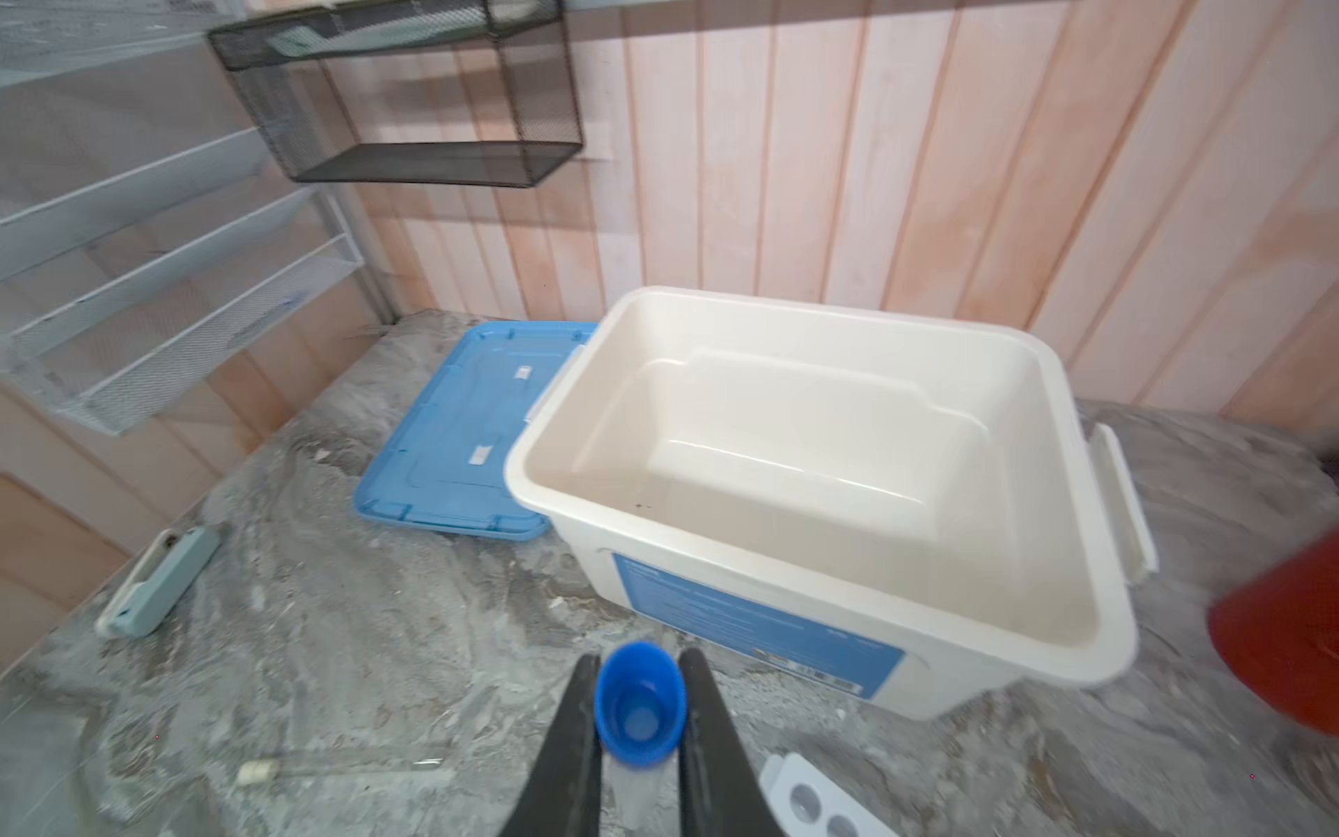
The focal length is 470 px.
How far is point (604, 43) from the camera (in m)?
0.469
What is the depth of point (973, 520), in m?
0.347
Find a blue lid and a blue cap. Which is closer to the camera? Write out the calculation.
Blue lid: at (429, 483), depth ≈ 52.9 cm
Blue cap: at (639, 690), depth ≈ 8.2 cm
Depths: 8.2 < 52.9
Answer: blue cap
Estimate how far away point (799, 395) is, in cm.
42.8
